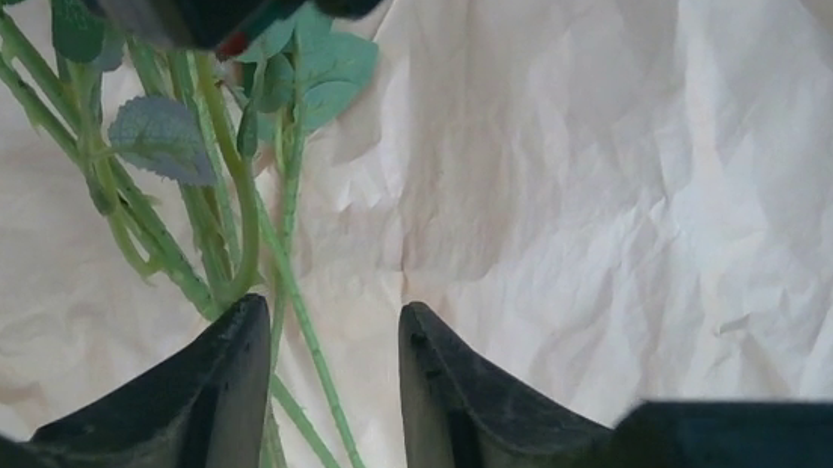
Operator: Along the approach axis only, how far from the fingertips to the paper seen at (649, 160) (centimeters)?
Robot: Roughly 11.1 cm.
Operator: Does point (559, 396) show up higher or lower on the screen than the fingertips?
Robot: Lower.
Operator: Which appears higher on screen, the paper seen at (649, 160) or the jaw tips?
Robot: The paper seen at (649, 160).
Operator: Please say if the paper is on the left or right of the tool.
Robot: Right.
